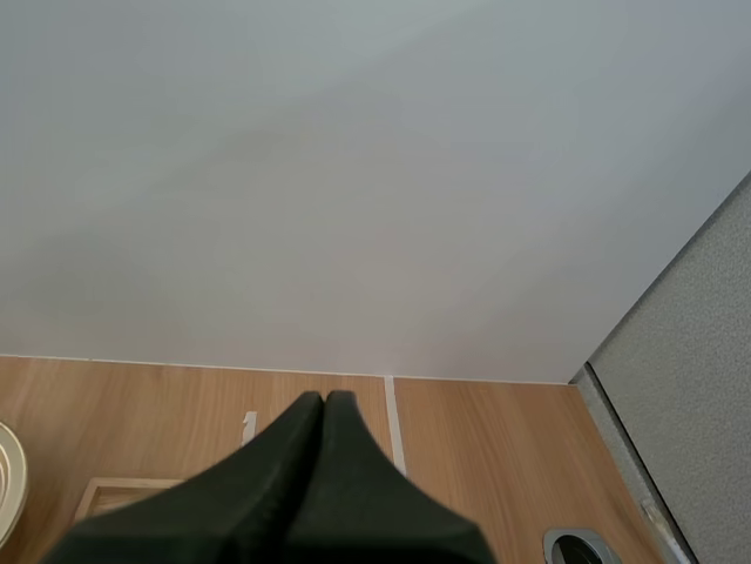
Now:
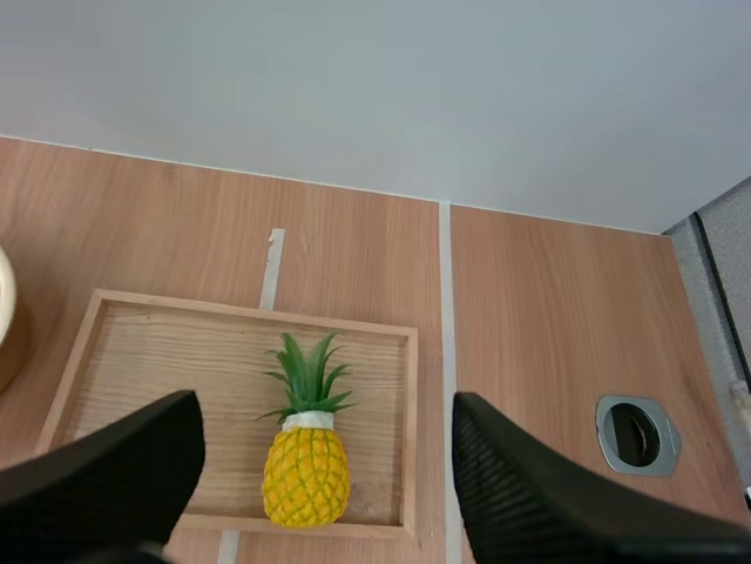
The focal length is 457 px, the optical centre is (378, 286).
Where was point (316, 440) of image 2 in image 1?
out of view
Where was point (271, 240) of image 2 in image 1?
[245, 422]
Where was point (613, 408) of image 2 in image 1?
[557, 541]
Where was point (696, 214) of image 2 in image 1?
[588, 363]
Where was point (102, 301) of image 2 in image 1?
[97, 488]
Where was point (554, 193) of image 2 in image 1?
[473, 360]
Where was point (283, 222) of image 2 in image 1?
[255, 406]
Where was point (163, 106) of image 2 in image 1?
[161, 322]
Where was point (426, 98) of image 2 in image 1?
[361, 301]
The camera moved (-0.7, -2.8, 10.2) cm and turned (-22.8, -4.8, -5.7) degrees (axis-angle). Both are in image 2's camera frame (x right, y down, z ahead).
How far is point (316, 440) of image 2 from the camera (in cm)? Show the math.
Match in image 1: out of view, so can't triangulate
Depth ≈ 29.8 cm
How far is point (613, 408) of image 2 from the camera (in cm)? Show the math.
Match in image 1: (557, 541)
Lens distortion: small
Without the rotation = (557, 541) rotated by (22.8, 4.8, 5.7) degrees = (561, 357)
Disparity in x = 561 - 613 = -52 px
Pixels from centre = 561 - 378 = 183 px
Depth = (focal length × move right - pixels from centre × move ahead) / disparity = (457 × (-0.7) - 183 × 10.2) / (-52) = (-319.9 - 1866.6) / (-52) = -2186.5 / (-52) = 42.0 cm
